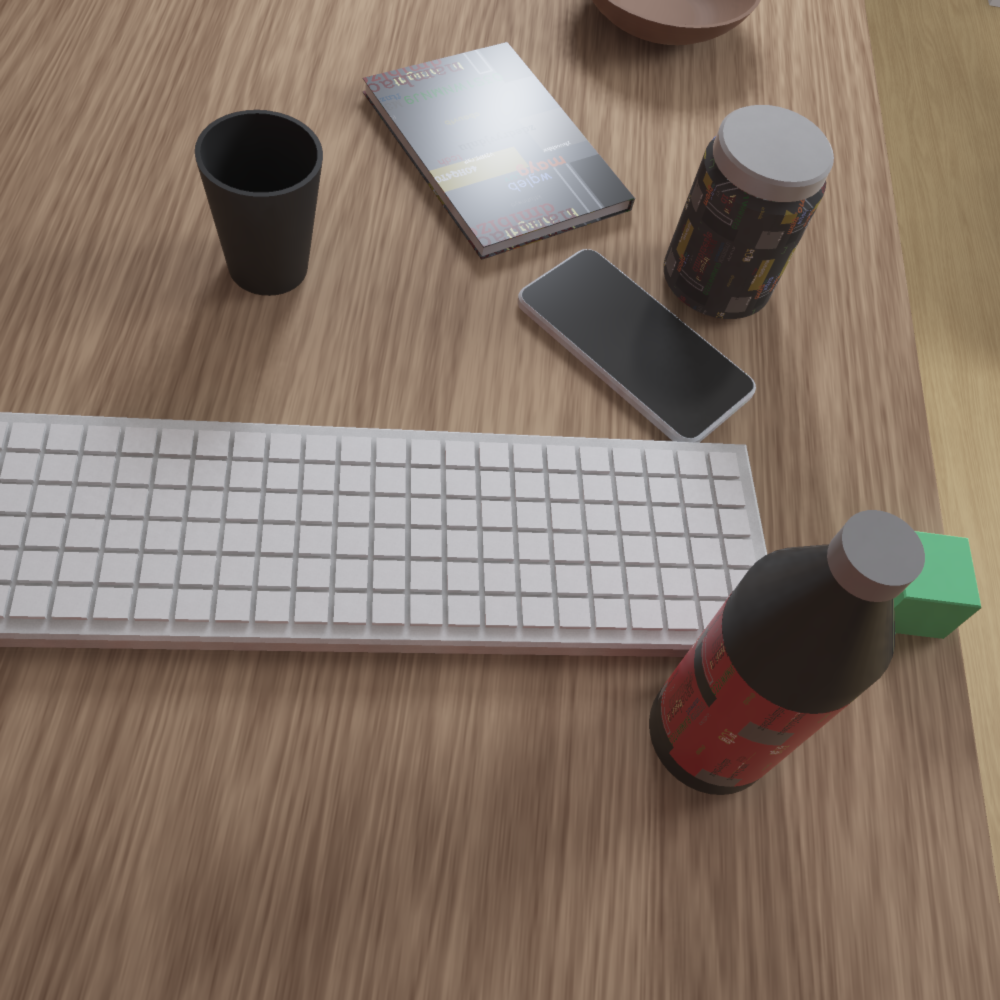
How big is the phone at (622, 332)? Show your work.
True size ≈ 14.8 cm
Edge pixels: (551, 270), (724, 420)
Size in pixels = √((724 - 551)² + (420 - 270)²) = 229 px
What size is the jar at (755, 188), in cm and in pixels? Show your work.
True size ≈ 12.8 cm
Edge pixels: (696, 309), (794, 112)
Size in pixels = √((794 - 696)² + (309 - 112)²) = 220 px
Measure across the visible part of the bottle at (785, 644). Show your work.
True size ≈ 6.3 cm
Edge pixels: (736, 586), (841, 709)
Size in pixels = √((841 - 736)² + (709 - 586)²) = 162 px
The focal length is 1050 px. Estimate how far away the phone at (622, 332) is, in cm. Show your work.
Depth = focal length × true size / size in pixels = 1050 × 14.8 / 229 = 67.9 cm
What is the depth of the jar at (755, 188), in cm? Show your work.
Depth = focal length × true size / size in pixels = 1050 × 12.8 / 220 = 61.1 cm
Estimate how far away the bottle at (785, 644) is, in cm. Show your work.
Depth = focal length × true size / size in pixels = 1050 × 6.3 / 162 = 40.8 cm
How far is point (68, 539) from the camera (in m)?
0.521
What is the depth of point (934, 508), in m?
0.625
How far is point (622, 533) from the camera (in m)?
0.570
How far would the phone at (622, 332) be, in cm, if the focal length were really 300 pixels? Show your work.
Depth = focal length × true size / size in pixels = 300 × 14.8 / 229 = 19.4 cm
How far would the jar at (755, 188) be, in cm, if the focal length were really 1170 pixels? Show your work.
Depth = focal length × true size / size in pixels = 1170 × 12.8 / 220 = 68.1 cm
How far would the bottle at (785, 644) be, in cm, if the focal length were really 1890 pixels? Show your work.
Depth = focal length × true size / size in pixels = 1890 × 6.3 / 162 = 73.5 cm
